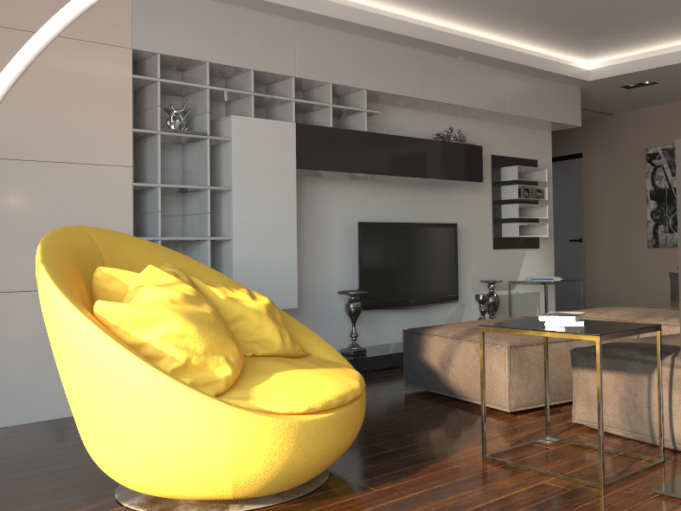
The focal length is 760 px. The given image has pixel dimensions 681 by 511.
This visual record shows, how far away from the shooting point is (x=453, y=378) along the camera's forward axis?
431cm

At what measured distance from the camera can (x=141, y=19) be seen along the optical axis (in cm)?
469

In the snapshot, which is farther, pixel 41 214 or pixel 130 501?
pixel 41 214

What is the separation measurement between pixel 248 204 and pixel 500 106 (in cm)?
272

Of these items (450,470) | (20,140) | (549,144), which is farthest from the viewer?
(549,144)

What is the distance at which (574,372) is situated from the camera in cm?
363

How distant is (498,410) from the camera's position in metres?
4.13

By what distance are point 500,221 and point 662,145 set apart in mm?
2546

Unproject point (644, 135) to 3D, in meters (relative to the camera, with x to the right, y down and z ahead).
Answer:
(3.55, -1.40, 8.51)

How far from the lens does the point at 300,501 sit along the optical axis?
279 centimetres

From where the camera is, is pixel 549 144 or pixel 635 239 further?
pixel 635 239

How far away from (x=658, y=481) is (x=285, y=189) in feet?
10.7

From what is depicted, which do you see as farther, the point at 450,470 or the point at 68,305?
the point at 450,470

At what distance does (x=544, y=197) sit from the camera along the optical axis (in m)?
7.32

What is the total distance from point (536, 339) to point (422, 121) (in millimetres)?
3034

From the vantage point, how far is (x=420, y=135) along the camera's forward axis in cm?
657

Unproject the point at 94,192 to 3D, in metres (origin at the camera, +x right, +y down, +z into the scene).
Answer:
(-1.38, -0.36, 4.54)

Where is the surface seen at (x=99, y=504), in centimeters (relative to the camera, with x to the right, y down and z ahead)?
(-85, 88, 289)

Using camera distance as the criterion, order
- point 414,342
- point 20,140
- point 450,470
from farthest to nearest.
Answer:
point 414,342
point 20,140
point 450,470

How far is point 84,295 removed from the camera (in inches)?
114

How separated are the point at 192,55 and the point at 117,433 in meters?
3.04

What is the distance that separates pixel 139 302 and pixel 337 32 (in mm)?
3452

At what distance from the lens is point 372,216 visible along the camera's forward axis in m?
6.24
